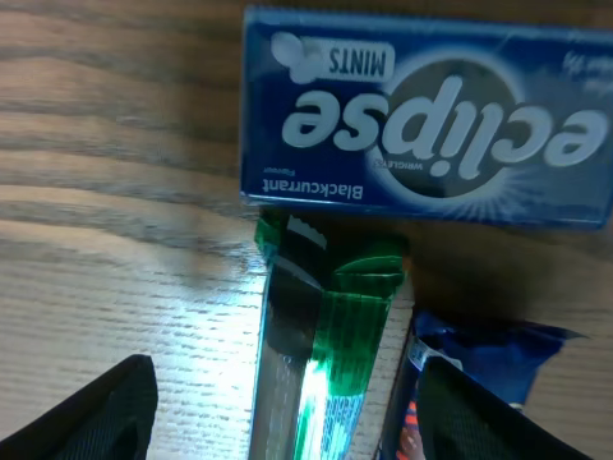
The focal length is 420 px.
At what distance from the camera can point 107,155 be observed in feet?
0.352

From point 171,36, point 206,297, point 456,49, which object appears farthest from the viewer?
point 206,297

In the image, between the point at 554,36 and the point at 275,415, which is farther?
the point at 275,415

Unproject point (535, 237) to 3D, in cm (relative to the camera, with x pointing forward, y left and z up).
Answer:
(11.2, -6.0, -0.2)

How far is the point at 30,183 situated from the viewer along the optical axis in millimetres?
110

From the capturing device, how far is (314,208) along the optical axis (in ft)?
0.290

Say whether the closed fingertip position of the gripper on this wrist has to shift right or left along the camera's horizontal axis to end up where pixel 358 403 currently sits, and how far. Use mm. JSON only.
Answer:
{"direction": "right", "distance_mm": 19}

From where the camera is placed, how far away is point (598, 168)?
8.4 cm

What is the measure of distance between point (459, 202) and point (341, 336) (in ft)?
0.131

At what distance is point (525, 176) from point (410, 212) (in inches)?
0.92

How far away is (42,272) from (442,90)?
117 millimetres

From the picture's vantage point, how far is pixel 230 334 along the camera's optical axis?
4.80 inches

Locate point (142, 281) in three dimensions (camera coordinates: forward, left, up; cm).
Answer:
(11.8, 4.8, -1.5)

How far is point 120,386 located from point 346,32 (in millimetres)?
78

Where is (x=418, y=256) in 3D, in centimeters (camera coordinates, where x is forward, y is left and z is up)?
(11.4, -3.0, -0.7)

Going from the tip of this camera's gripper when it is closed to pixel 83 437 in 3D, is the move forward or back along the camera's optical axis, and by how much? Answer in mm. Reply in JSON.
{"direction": "back", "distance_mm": 33}

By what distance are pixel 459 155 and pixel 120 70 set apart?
8.2cm

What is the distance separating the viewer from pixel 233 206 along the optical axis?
11.1cm

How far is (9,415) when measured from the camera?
0.133 m

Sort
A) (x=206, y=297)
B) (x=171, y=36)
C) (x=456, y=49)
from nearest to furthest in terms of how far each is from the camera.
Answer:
(x=456, y=49), (x=171, y=36), (x=206, y=297)

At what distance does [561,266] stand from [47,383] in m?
0.158

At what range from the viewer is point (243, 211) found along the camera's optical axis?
111mm

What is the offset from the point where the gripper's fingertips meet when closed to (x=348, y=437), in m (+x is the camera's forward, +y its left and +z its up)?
(0.012, -0.017, -0.019)

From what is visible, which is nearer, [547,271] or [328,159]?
[328,159]

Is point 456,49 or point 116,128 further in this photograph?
point 116,128

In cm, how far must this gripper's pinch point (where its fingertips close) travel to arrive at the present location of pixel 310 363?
0.9

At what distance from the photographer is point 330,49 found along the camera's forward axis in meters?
0.078
